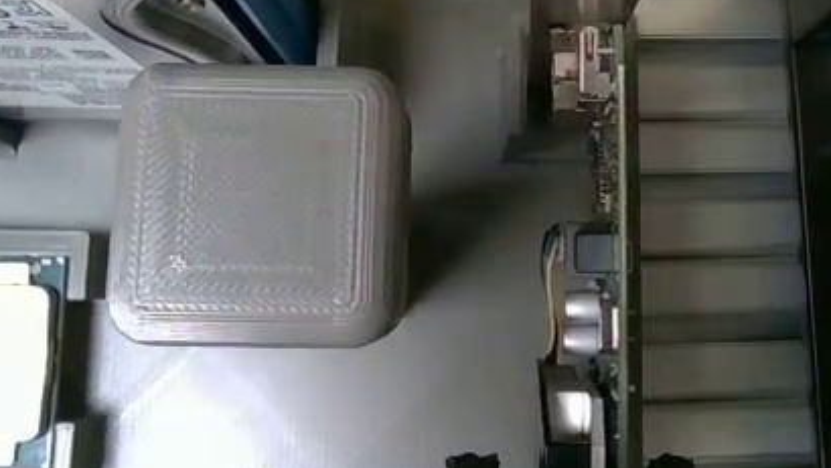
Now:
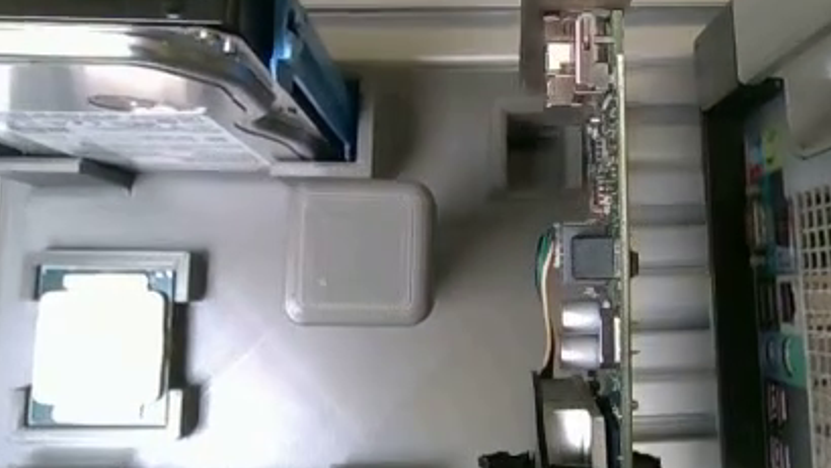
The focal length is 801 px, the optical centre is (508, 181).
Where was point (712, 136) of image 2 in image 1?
[803, 78]
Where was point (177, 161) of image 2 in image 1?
[64, 101]
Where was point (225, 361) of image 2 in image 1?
[143, 380]
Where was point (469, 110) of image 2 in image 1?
[476, 45]
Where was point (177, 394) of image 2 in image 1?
[67, 427]
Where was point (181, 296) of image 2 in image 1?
[77, 292]
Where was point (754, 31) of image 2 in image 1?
out of view
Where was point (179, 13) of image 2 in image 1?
out of view
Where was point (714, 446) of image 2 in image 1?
out of view
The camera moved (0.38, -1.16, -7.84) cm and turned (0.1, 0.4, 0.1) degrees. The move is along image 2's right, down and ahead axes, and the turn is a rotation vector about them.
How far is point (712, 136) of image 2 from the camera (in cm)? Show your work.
Match in image 1: (803, 78)
Lens distortion: small
Without the rotation = (803, 78) rotated by (-0.1, -0.4, -0.1) degrees = (796, 79)
Parallax in x = 796 - 712 = 84 px
Pixels from centre = 796 - 508 = 288 px
Depth = (focal length · move right - pixels from centre · move ahead) / parallax = (801 · 0.38 - 288 · (-7.84)) / 84 = (304.38 - (-2257.92)) / 84 = 2562.3 / 84 = 30.5 cm
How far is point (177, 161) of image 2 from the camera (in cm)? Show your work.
Match in image 1: (64, 101)
Lens distortion: small
Without the rotation = (64, 101) rotated by (-0.1, -0.4, -0.1) degrees = (57, 103)
Parallax in x = 57 - 177 = -120 px
Pixels from centre = 57 - 508 = -451 px
Depth = (focal length · move right - pixels from centre · move ahead) / parallax = (801 · 0.38 - (-451) · (-7.84)) / (-120) = (304.38 - 3535.84) / (-120) = -3231.46 / (-120) = 26.9 cm
